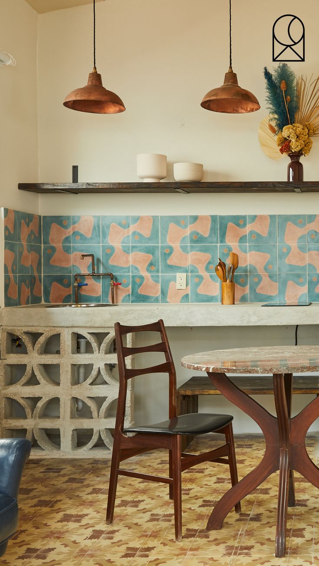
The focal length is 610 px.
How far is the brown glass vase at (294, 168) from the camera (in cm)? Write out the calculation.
Edge pixels: (295, 153), (295, 183)
Physical size parallel to the image plane ~ 21.2 cm
Size in the image = 183 - 153 = 30 px
Depth = focal length * physical size / size in the image = 610 * 21.2 / 30 = 431.1 cm
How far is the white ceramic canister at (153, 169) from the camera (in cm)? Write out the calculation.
Edge pixels: (136, 168), (166, 168)
Physical size parallel to the image plane ~ 21.7 cm
Size in the image = 166 - 136 = 30 px
Depth = focal length * physical size / size in the image = 610 * 21.7 / 30 = 441.2 cm
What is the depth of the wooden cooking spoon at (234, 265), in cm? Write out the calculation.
Edge pixels: (233, 252), (233, 281)
Physical size parallel to the image plane ~ 21.3 cm
Size in the image = 281 - 252 = 29 px
Depth = focal length * physical size / size in the image = 610 * 21.3 / 29 = 448.0 cm
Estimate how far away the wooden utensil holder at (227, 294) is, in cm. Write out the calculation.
Edge pixels: (227, 281), (227, 305)
Physical size parallel to the image plane ~ 16.8 cm
Size in the image = 305 - 281 = 24 px
Depth = focal length * physical size / size in the image = 610 * 16.8 / 24 = 427.0 cm
